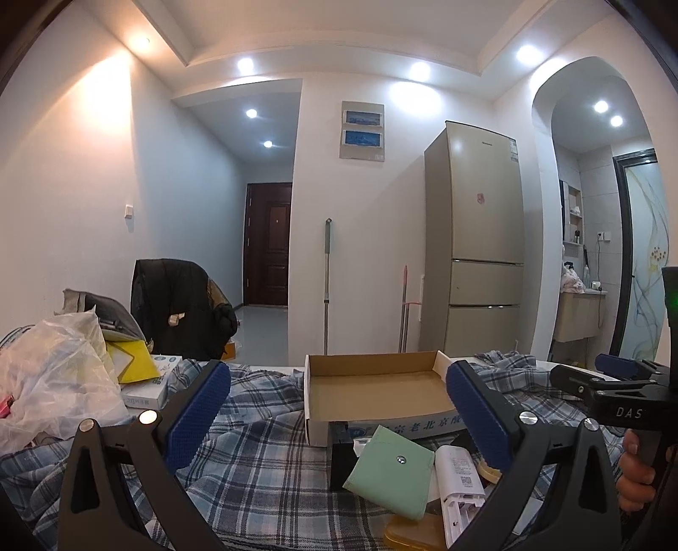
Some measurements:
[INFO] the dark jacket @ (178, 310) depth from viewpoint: 1.233m
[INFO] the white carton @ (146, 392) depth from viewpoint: 0.274m
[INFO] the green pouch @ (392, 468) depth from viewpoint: 0.176m
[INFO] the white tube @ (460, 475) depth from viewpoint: 0.163m
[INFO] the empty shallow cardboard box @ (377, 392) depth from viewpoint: 0.371m
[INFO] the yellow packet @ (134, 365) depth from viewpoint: 0.315m
